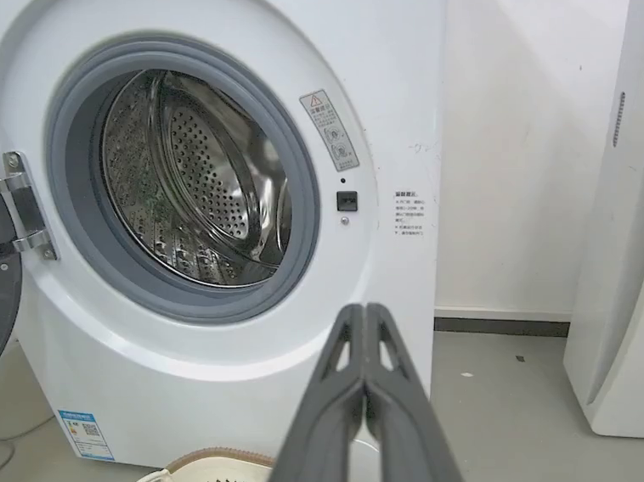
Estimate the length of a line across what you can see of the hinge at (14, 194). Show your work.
Actual size ≈ 11.3 cm
Edge pixels: (2, 159), (33, 249)
Size in pixels = √((33 - 2)² + (249 - 159)²) = 95 px
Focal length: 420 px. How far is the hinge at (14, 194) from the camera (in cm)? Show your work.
Depth = focal length · actual size / size in pixels = 420 · 11.3 / 95 = 50.0 cm
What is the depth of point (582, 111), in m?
0.799
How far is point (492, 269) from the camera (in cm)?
96.8
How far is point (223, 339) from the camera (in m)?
0.560
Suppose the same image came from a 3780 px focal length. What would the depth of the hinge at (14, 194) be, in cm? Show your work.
Depth = focal length · actual size / size in pixels = 3780 · 11.3 / 95 = 449.6 cm
